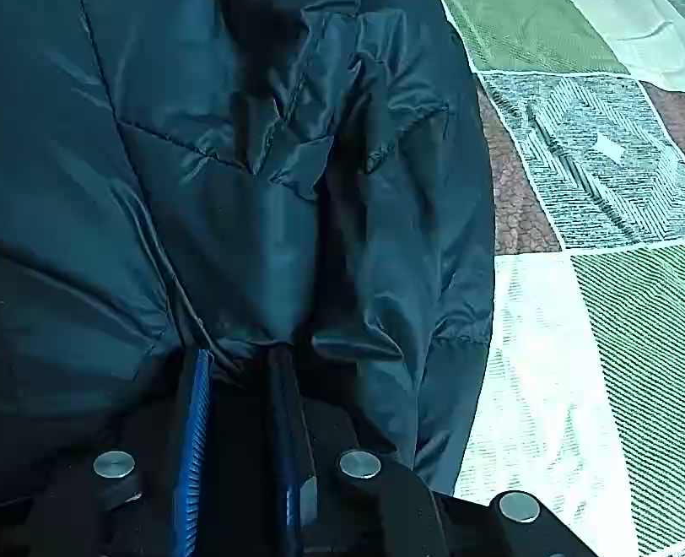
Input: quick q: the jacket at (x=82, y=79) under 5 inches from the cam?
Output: Yes
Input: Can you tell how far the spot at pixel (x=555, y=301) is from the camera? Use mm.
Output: ~160 millimeters
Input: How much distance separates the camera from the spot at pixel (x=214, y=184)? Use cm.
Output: ~11.0 centimeters
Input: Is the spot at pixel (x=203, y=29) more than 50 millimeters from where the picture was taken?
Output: Yes
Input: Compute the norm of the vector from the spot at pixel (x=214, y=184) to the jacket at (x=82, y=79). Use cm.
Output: ~4.1 centimeters
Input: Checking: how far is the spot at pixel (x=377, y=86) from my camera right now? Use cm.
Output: ~12.8 centimeters
